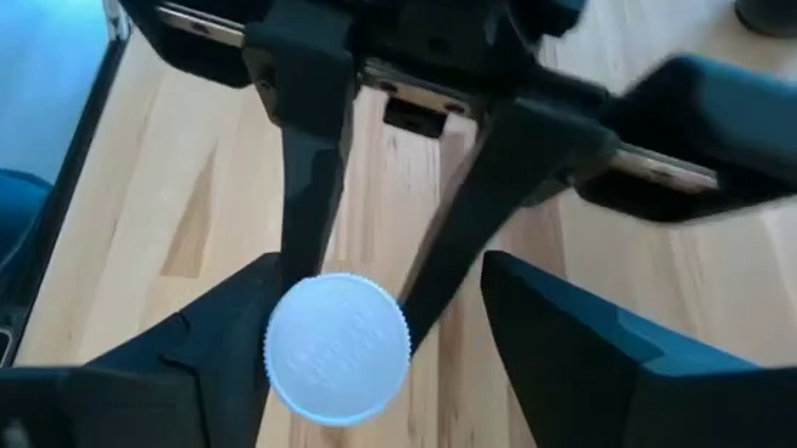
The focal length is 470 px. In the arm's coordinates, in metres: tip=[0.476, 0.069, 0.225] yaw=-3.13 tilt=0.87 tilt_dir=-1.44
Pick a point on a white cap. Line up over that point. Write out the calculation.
White cap: pixel (335, 339)
Where the gripper would land: (411, 382)
Error right in the image: about -0.010 m
Error up in the image: about -0.019 m (measured in the arm's xy plane; from this camera angle, the point appears above the landing spot)
Image right, in the arm's axes = (cos(yaw), sin(yaw)) = (cos(-3.13), sin(-3.13)) = (-1.000, -0.012)
Image up, in the arm's axes = (-sin(yaw), cos(yaw)) = (0.012, -1.000)
Move = error right * image right + error up * image up = -0.010 * (-1.000, -0.012) + (-0.019) * (0.012, -1.000) = (0.010, 0.019) m
Goal = tip + move = (0.476, 0.069) + (0.010, 0.019) = (0.486, 0.088) m
Distance to move = sqrt(0.010^2 + 0.019^2) = 0.021 m
Lined up already (within 0.02 m)? 0.021 >= 0.02, so no
